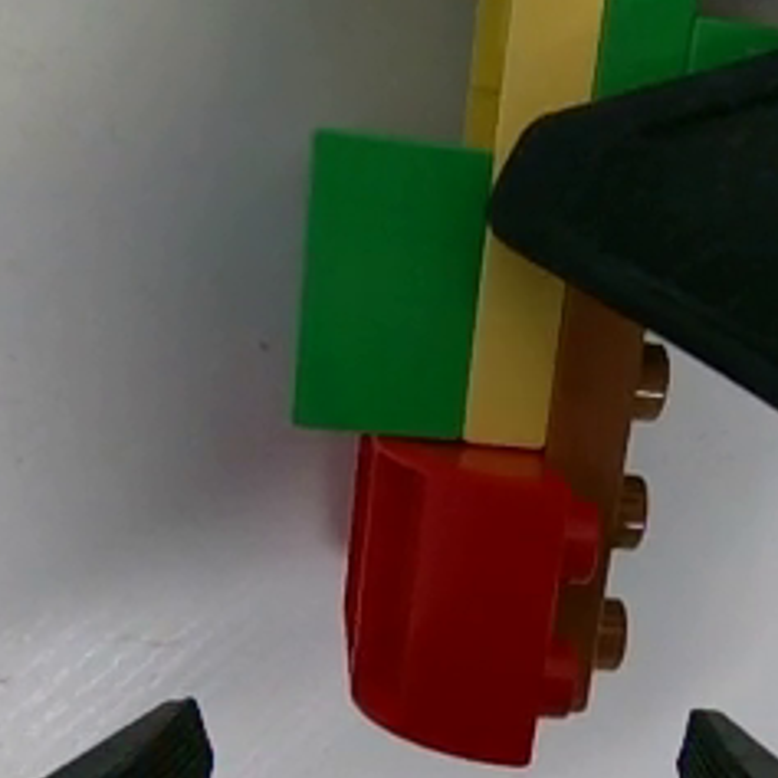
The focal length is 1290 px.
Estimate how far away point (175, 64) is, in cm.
15.5
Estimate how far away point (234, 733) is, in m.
0.197
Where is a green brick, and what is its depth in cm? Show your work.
Location: (395, 254)
Endpoints: (372, 430), (405, 143)
Apparent span = sqrt((405 - 372)^2 + (430 - 143)^2) = 289 px
Physical span ≈ 2.9 cm
Depth = focal length * physical span / apparent span = 1290 * 2.9 / 289 = 12.9 cm
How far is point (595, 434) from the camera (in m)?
0.138
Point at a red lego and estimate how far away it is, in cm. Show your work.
Location: (467, 549)
Endpoints: (453, 753), (486, 452)
Apparent span = sqrt((486 - 453)^2 + (753 - 452)^2) = 303 px
Physical span ≈ 3.4 cm
Depth = focal length * physical span / apparent span = 1290 * 3.4 / 303 = 14.5 cm
